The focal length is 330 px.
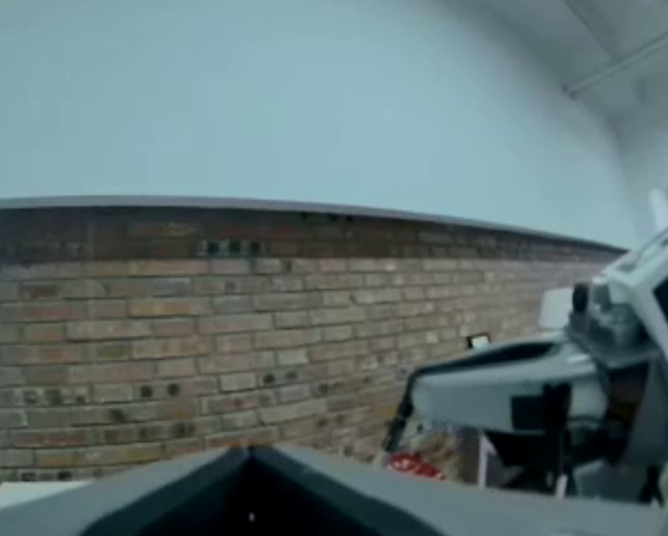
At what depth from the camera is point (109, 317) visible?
0.69 m

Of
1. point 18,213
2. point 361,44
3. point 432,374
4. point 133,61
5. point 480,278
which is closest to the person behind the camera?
point 432,374

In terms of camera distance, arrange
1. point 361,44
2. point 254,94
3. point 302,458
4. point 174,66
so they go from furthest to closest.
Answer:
point 361,44 > point 254,94 > point 174,66 > point 302,458

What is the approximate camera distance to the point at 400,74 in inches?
48.62

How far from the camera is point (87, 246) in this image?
0.68 m

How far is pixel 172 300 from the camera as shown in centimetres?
78.6

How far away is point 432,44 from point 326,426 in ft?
5.51

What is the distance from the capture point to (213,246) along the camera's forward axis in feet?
2.86

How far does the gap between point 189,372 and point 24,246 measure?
22.08 inches

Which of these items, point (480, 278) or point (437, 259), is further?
point (480, 278)

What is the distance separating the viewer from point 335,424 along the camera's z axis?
0.99 metres

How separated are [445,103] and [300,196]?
2.966 ft

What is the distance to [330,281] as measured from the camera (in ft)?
3.48

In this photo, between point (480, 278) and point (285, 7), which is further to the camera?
point (480, 278)

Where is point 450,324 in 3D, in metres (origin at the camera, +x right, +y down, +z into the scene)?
(0.468, 0.219, 1.333)

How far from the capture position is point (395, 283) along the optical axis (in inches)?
47.53

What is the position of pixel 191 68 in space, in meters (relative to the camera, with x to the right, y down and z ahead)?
(-0.356, -0.561, 0.766)

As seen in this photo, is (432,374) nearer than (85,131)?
Yes

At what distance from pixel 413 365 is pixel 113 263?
1.05 meters

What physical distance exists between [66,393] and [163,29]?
3.438 ft

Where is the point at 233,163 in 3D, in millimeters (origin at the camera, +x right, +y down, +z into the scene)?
(-247, -272, 793)

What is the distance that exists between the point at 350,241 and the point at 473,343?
0.72m

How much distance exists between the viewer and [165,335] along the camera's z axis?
761mm
